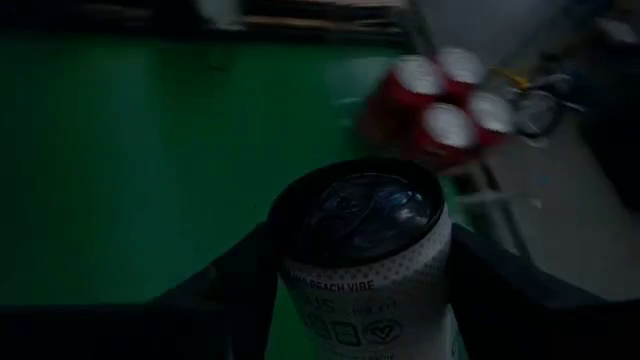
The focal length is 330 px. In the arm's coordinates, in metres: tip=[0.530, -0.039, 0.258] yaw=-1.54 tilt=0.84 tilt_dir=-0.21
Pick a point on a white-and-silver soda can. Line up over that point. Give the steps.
White-and-silver soda can: pixel (365, 265)
Spot straight below the gripper: (353, 236)
Offset right in the image ≈ -0.006 m (measured parallel to the ground, though from here the point appears right of the landing spot)
Offset up in the image ≈ -0.015 m
Image right, in the arm's axes = (cos(yaw), sin(yaw)) = (cos(-1.54), sin(-1.54)) = (0.031, -1.000)
Image up, in the arm's axes = (-sin(yaw), cos(yaw)) = (1.000, 0.031)
Move = offset right · image right + offset up · image up = -0.006 · (0.031, -1.000) + (-0.015) · (1.000, 0.031) = (-0.015, 0.006) m
Target = tip + move = (0.530, -0.039) + (-0.015, 0.006) = (0.515, -0.033) m
Distance to move = √((-0.015)² + 0.006²) = 0.016 m
Already lined up (within 0.02 m)? 0.016 < 0.02, so yes
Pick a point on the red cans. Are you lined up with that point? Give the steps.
Red cans: pixel (441, 110)
Spot straight below the gripper: (353, 236)
Offset right in the image ≈ 0.157 m
Offset up in the image ≈ 0.189 m
Image right, in the arm's axes = (cos(yaw), sin(yaw)) = (cos(-1.54), sin(-1.54)) = (0.031, -1.000)
Image up, in the arm's axes = (-sin(yaw), cos(yaw)) = (1.000, 0.031)
Move = offset right · image right + offset up · image up = 0.157 · (0.031, -1.000) + 0.189 · (1.000, 0.031) = (0.194, -0.151) m
Target = tip + move = (0.530, -0.039) + (0.194, -0.151) = (0.724, -0.190) m
Distance to move = √(0.194² + (-0.151)²) = 0.246 m
Lined up (within 0.02 m)? 0.246 ≥ 0.02, so no
